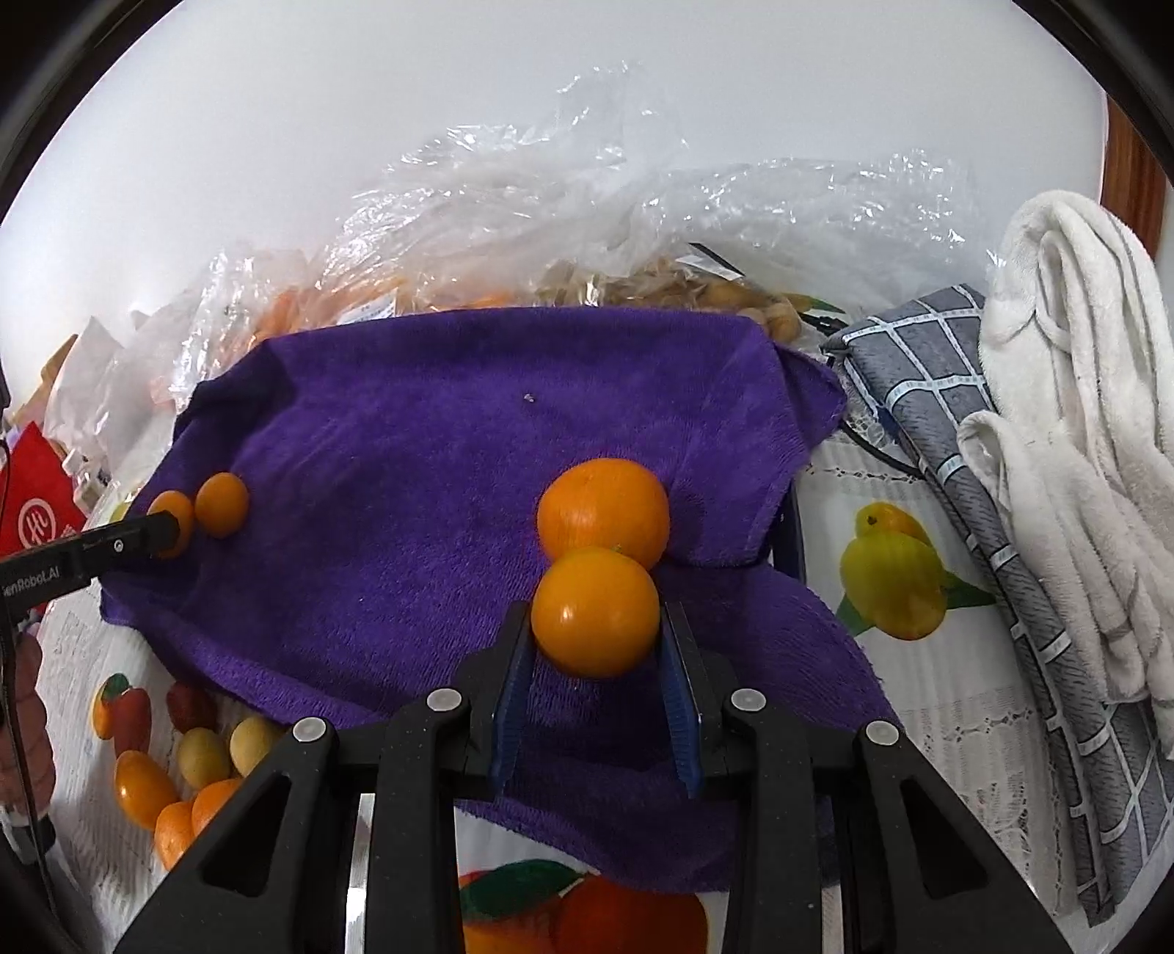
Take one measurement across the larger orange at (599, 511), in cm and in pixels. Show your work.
True size ≈ 4.1 cm
Edge pixels: (537, 507), (670, 517)
Apparent size = √((670 - 537)² + (517 - 507)²) = 133 px
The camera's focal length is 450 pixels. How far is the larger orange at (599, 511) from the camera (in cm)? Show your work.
Distance from the camera = focal length · true size / apparent size = 450 · 4.1 / 133 = 13.9 cm
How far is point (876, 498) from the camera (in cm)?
17.0
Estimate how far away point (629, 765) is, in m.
0.11
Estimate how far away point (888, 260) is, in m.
0.19
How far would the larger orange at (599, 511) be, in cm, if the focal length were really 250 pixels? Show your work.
Distance from the camera = focal length · true size / apparent size = 250 · 4.1 / 133 = 7.7 cm
